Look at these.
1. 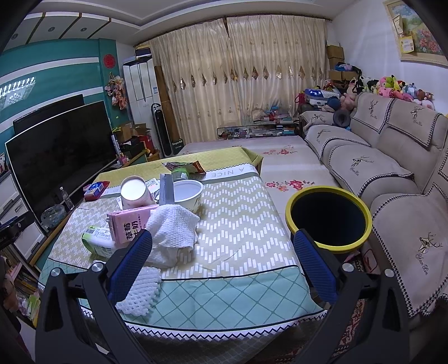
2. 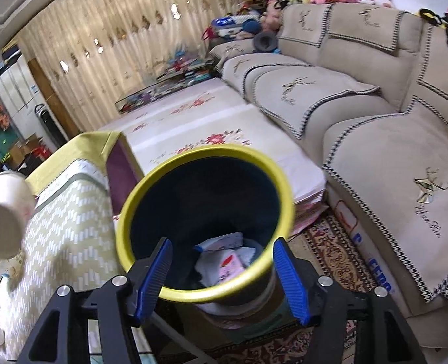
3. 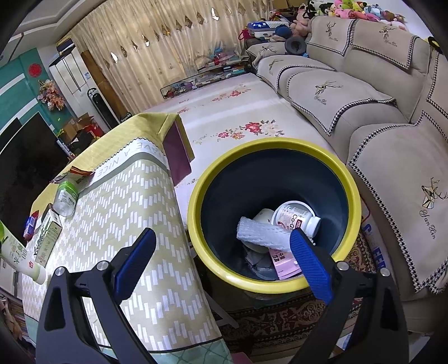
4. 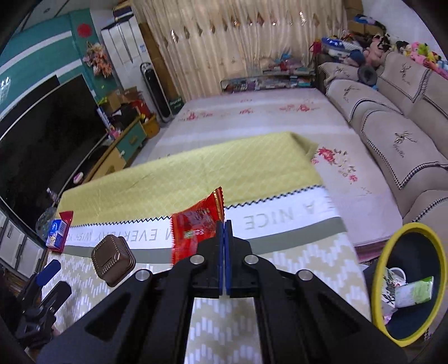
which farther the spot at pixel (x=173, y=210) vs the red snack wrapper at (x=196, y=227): the spot at pixel (x=173, y=210)
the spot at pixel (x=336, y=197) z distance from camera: 75.3 centimetres
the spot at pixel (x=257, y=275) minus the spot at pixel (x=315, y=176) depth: -16.3 centimetres
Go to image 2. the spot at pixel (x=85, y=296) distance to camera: 6.0 centimetres
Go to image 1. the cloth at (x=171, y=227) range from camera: 25.6 centimetres
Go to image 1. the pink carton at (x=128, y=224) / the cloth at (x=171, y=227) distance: 7.2 centimetres
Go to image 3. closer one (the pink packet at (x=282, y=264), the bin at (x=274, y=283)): the bin
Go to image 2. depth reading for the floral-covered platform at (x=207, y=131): 131.5 centimetres
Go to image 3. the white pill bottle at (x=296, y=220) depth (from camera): 29.4 centimetres
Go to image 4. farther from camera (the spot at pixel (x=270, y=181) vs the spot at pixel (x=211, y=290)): the spot at pixel (x=270, y=181)
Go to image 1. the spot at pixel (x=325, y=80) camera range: 207.2 centimetres
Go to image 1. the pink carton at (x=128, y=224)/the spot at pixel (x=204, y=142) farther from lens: the spot at pixel (x=204, y=142)
